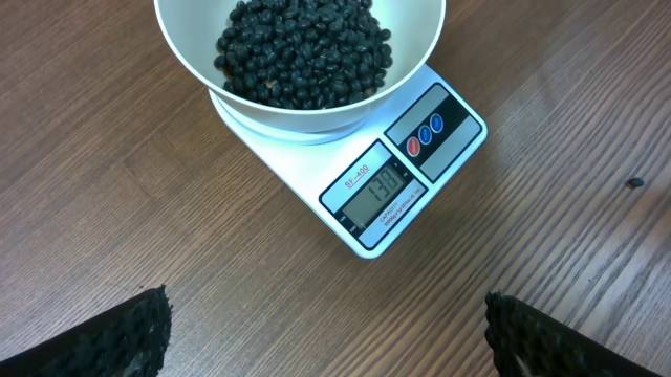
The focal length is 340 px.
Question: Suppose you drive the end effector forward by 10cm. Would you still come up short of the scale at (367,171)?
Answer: Yep

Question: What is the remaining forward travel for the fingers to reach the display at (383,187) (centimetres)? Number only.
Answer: 16.2

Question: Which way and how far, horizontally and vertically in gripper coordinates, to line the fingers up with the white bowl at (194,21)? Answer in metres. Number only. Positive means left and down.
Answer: (0.093, -0.074)

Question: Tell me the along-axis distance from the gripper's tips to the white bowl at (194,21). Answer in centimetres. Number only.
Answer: 17.6

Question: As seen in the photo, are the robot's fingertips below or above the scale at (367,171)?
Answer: Below

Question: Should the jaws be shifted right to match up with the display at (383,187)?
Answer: Yep

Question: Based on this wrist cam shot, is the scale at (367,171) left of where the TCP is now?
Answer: Nope

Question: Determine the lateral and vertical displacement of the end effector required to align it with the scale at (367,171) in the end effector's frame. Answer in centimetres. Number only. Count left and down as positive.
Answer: (-2.4, 2.9)

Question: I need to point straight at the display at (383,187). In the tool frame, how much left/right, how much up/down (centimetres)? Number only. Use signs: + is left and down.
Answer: (-3.6, 4.0)

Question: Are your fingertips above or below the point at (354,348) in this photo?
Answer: Above

